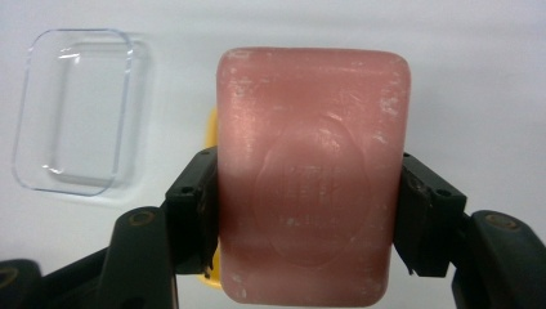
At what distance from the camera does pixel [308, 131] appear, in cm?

About 7.3 cm.

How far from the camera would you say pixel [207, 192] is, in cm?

About 7.5 cm.

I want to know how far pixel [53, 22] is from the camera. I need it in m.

About 0.266 m.

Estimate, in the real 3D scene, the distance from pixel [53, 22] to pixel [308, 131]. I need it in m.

About 0.316 m.

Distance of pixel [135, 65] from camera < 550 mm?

Yes.

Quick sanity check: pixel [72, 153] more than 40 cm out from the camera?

No.

